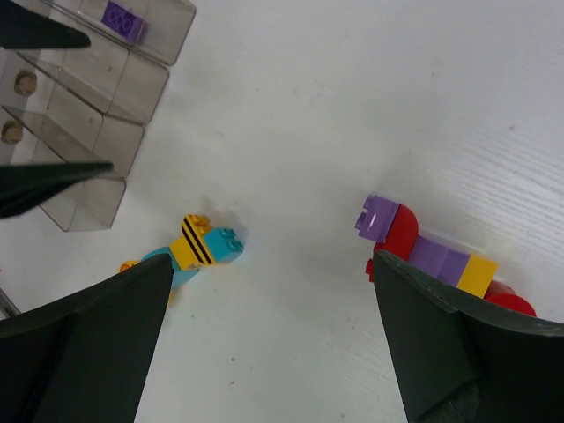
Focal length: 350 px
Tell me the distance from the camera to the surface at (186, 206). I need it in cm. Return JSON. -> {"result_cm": 41.6}
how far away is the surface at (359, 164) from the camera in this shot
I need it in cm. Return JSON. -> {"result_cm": 32.1}
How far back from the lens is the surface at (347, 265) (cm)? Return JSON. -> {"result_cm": 32.7}
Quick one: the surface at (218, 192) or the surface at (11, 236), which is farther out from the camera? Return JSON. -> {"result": "surface at (11, 236)"}
